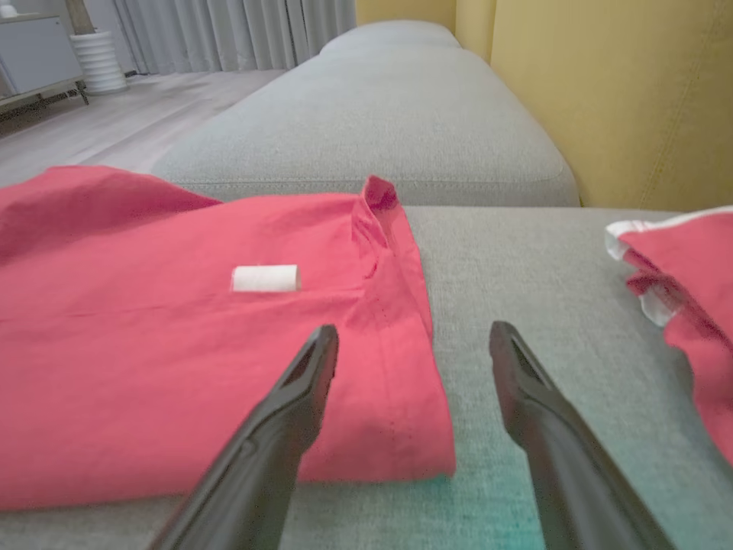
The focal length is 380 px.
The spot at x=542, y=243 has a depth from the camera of 22 cm.
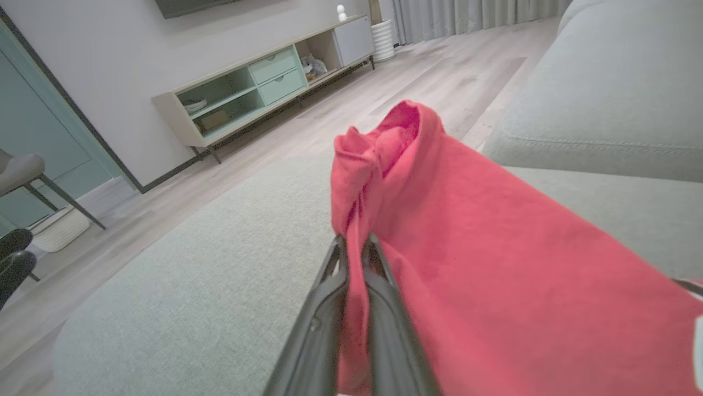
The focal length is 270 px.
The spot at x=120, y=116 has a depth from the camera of 167 cm.
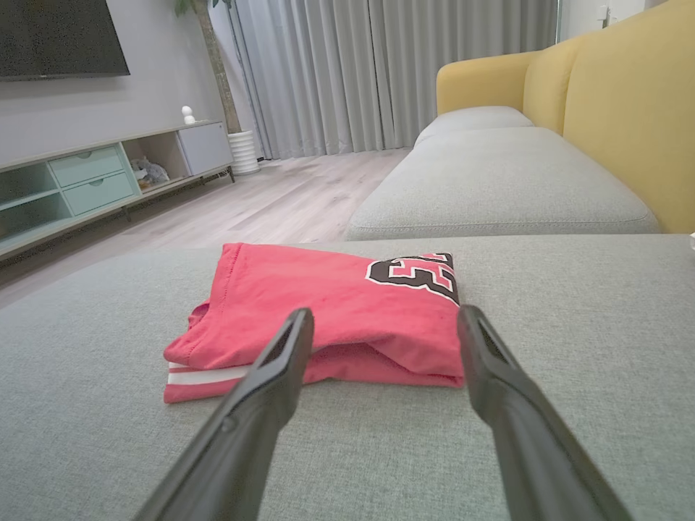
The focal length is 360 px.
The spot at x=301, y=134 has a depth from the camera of 394 cm.
